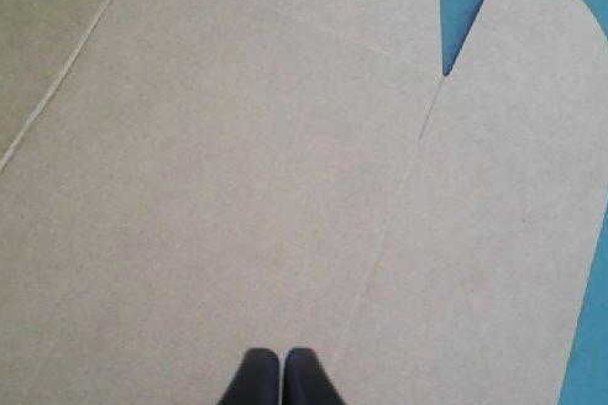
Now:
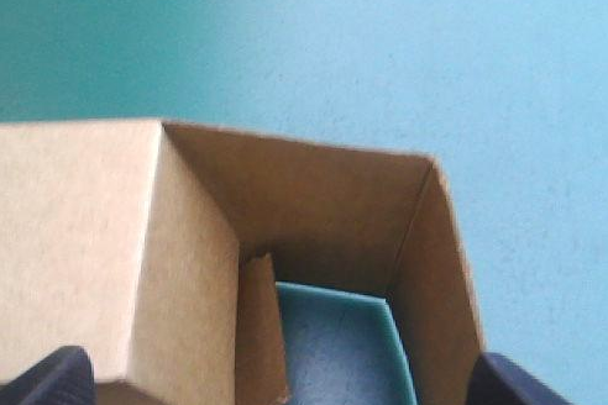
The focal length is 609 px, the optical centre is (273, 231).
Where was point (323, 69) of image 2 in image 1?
out of view
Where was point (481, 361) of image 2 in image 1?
on the gripper
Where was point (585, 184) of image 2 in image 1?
out of view
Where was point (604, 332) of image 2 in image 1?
out of view
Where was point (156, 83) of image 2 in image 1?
out of view
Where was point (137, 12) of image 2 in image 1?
out of view
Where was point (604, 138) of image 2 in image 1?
out of view
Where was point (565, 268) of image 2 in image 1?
out of view
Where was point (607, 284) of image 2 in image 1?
out of view
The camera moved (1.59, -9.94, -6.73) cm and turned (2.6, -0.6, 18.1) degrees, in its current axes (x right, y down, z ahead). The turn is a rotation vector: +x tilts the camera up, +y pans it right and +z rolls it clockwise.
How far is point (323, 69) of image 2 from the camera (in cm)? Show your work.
Match in image 1: out of view, so can't triangulate
Estimated depth ≈ 46.1 cm
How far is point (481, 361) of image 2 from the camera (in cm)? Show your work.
Match in image 1: it moves with the camera, so can't triangulate
Estimated depth ≈ 11.5 cm
